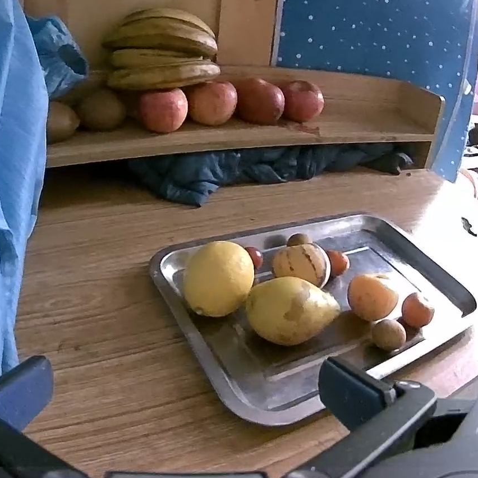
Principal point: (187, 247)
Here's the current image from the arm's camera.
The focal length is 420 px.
### Using the camera axes x right, y down, z forward, what are the x, y, z coordinates of the lemon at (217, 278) in cm?
(2.3, 1.6, 30.7)

